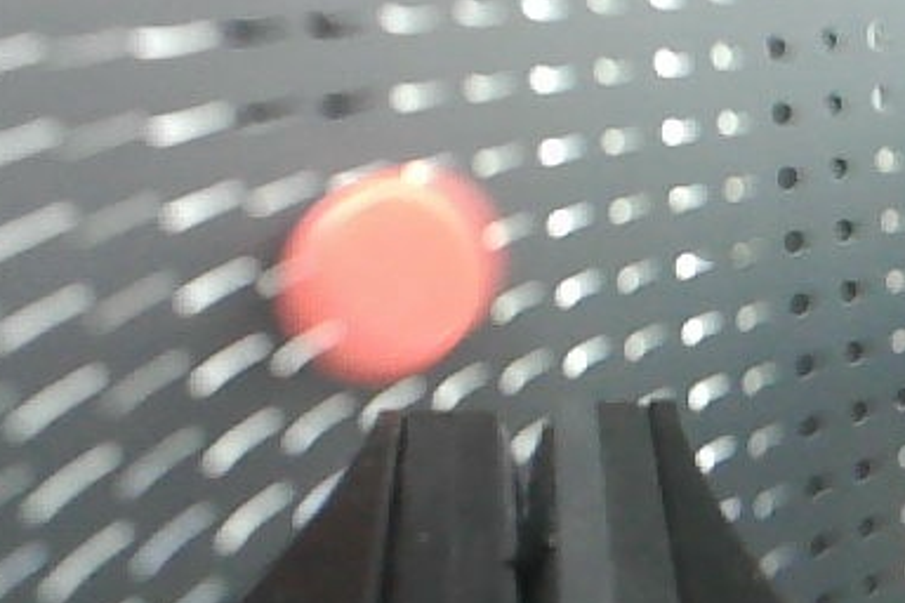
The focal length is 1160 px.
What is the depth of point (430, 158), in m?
0.246
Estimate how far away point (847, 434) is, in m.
0.310
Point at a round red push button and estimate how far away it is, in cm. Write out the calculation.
Position in the image: (390, 262)
Opposite edges: (322, 201), (461, 339)
Span in the image = sqrt((461 - 322)^2 + (339 - 201)^2) = 196 px
Physical span ≈ 4.0 cm
Distance = focal length * physical span / span in the image = 1160 * 4.0 / 196 = 23.7 cm
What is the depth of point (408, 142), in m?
0.244
